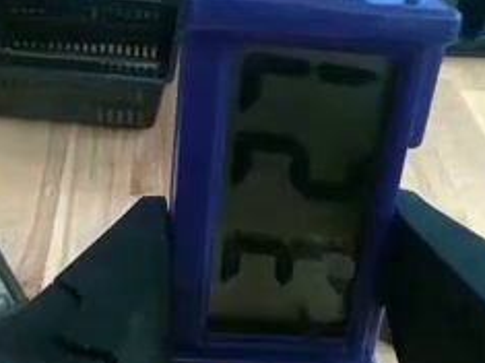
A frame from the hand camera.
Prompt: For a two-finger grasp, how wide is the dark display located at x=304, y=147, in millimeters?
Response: Roughly 19mm.

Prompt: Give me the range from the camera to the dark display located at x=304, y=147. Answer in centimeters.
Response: 8.5cm, roughly.

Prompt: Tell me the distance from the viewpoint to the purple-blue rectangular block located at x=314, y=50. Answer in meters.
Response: 0.080m or so.

